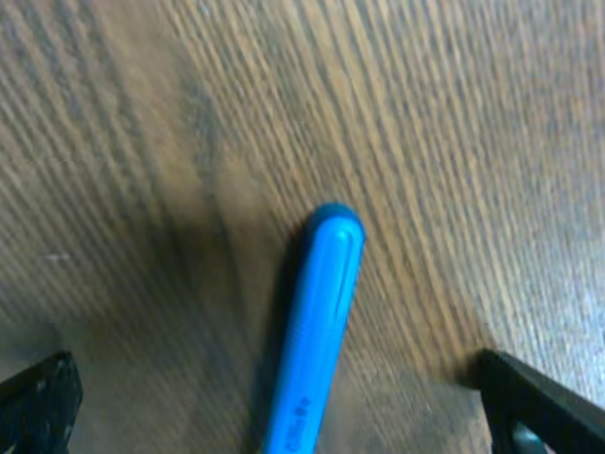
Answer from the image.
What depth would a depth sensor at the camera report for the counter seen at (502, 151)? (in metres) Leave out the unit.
0.080
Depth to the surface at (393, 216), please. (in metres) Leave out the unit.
0.085
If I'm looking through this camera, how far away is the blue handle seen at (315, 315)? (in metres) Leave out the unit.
0.082
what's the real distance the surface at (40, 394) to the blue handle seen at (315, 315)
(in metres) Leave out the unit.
0.059
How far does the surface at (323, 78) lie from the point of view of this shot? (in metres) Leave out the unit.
0.074
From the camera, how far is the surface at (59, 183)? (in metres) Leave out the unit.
0.080
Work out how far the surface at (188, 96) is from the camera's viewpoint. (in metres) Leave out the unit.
0.074
